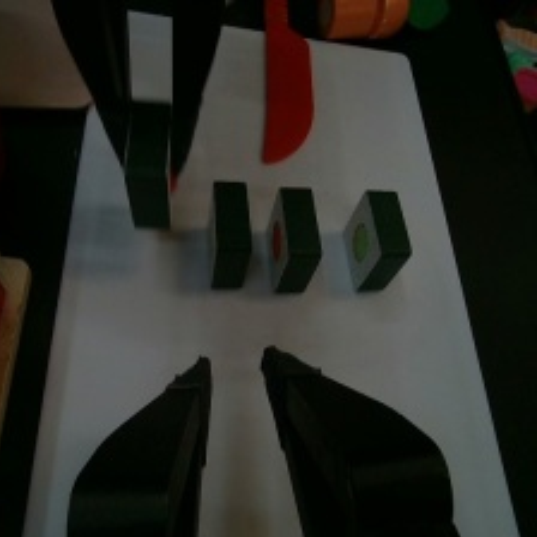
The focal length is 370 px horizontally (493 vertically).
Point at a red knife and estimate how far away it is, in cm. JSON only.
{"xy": [288, 123], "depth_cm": 28.8}
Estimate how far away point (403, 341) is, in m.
0.244
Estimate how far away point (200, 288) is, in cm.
23.7
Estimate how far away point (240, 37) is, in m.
0.313
